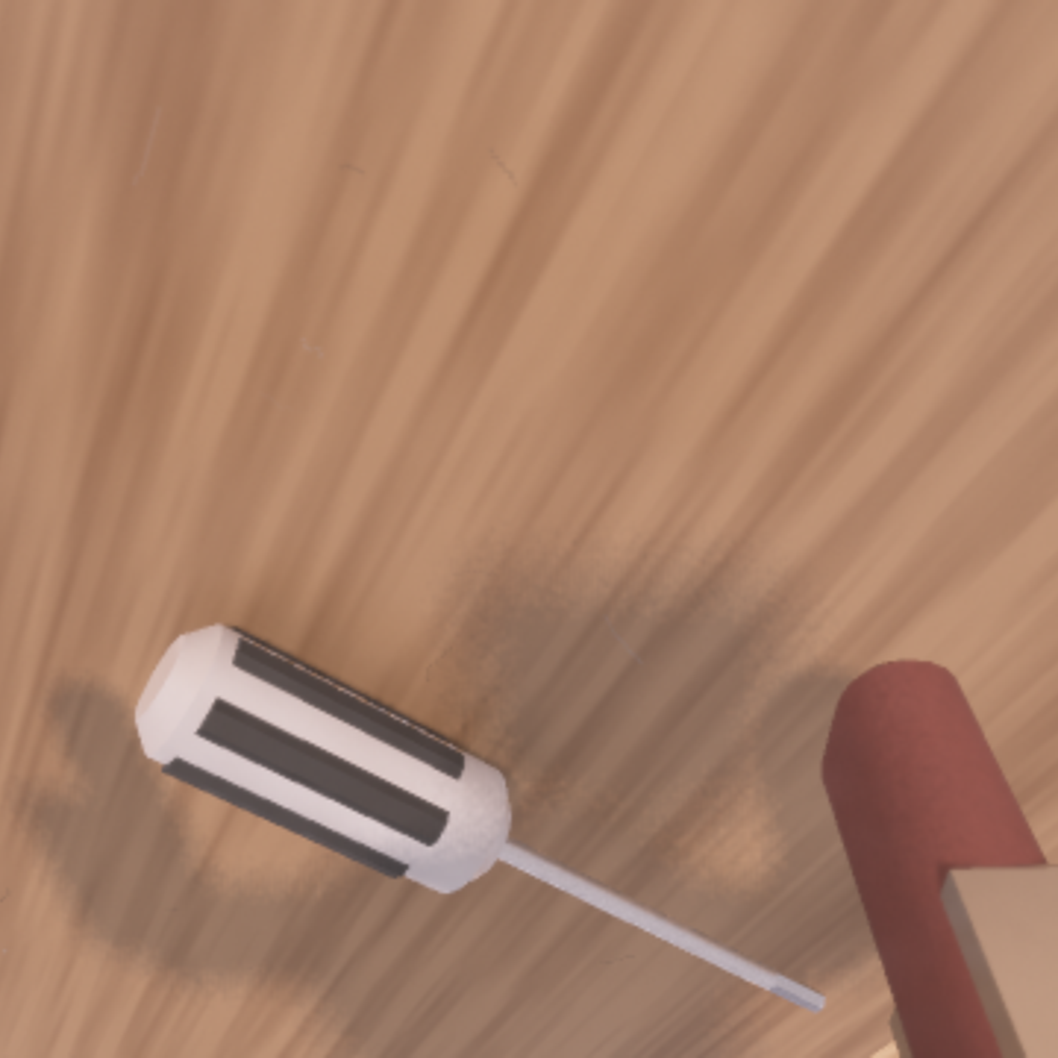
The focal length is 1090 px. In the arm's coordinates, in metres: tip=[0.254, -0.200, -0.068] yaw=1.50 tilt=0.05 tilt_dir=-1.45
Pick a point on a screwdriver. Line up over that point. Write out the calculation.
Screwdriver: at (365, 780)
Going straight down, the gripper lands at: (408, 532)
Gap right in the image ≈ -0.004 m
Gap up in the image ≈ -0.023 m
Image right, in the arm's axes = (cos(yaw), sin(yaw)) = (cos(1.50), sin(1.50)) = (0.071, 0.997)
Image up, in the arm's axes = (-sin(yaw), cos(yaw)) = (-0.997, 0.071)
Move = gap right × image right + gap up × image up = -0.004 × (0.071, 0.997) + (-0.023) × (-0.997, 0.071) = (0.023, -0.006) m
New position = tip + move = (0.254, -0.200) + (0.023, -0.006) = (0.277, -0.206) m
Length of the move = √(0.023² + (-0.006)²) = 0.024 m
Lined up before moving (within 0.02 m)? 0.024 ≥ 0.02, so no
